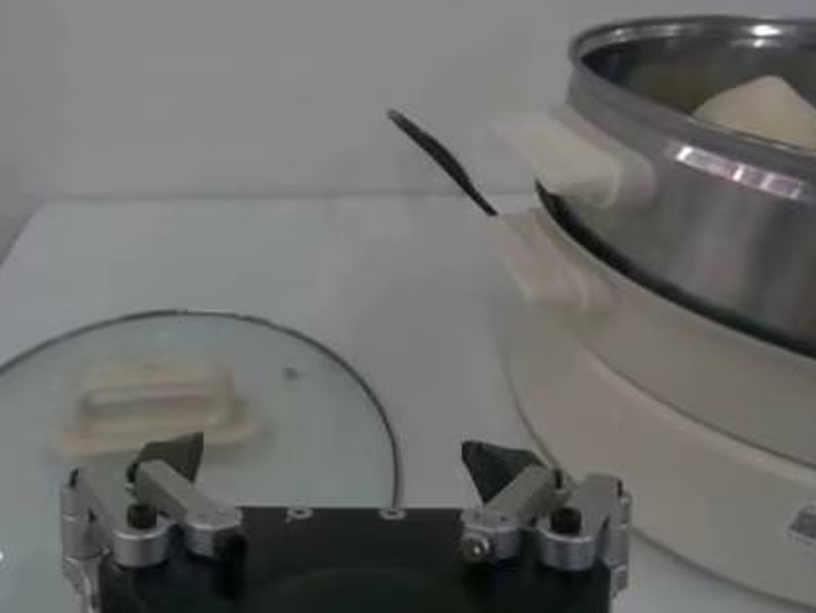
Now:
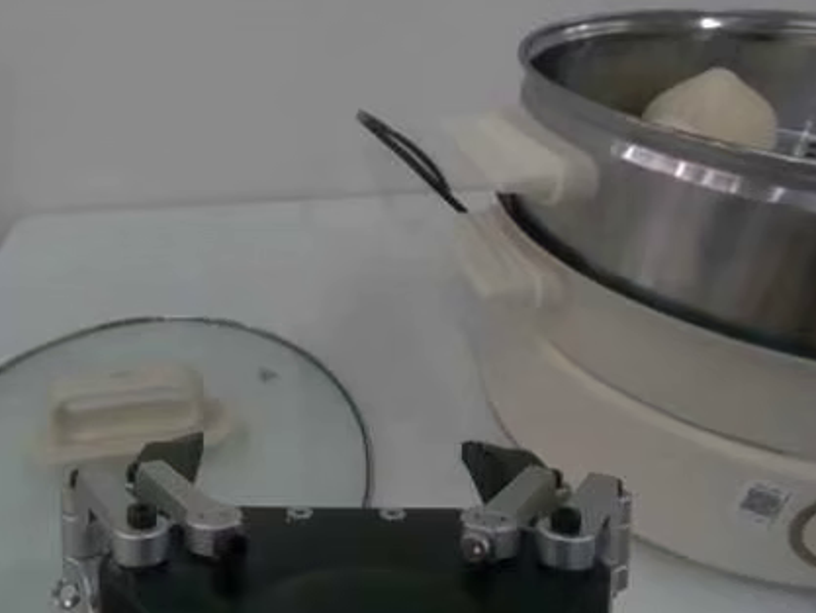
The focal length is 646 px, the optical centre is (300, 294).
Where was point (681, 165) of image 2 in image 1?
[740, 168]
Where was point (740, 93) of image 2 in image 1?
[793, 102]
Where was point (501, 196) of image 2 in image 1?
[545, 198]
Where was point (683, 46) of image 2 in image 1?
[735, 52]
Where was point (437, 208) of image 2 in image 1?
[468, 210]
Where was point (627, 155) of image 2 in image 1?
[682, 157]
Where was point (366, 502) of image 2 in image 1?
[394, 507]
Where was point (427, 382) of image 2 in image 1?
[455, 387]
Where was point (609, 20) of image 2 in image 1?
[659, 24]
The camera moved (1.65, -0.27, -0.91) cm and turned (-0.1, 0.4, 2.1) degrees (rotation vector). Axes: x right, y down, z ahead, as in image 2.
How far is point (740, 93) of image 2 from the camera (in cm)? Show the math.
Match in image 1: (793, 102)
Lens distortion: small
With the camera's turn undone = (793, 102) rotated by (0.1, -0.4, -2.1) degrees = (779, 84)
Parallax in x = 779 - 740 = 39 px
Pixels from centre = 779 - 300 = 479 px
Depth = (focal length · move right - pixels from centre · move ahead) / parallax = (646 · 1.65 - 479 · (-0.91)) / 39 = (1065.9 - (-435.89)) / 39 = 1501.79 / 39 = 38.5 cm
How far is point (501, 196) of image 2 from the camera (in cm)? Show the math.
Match in image 1: (545, 198)
Lens distortion: small
With the camera's turn undone = (545, 198) rotated by (0.1, -0.4, -2.1) degrees = (536, 188)
Parallax in x = 536 - 501 = 35 px
Pixels from centre = 536 - 300 = 236 px
Depth = (focal length · move right - pixels from centre · move ahead) / parallax = (646 · 1.65 - 236 · (-0.91)) / 35 = (1065.9 - (-214.76)) / 35 = 1280.66 / 35 = 36.6 cm
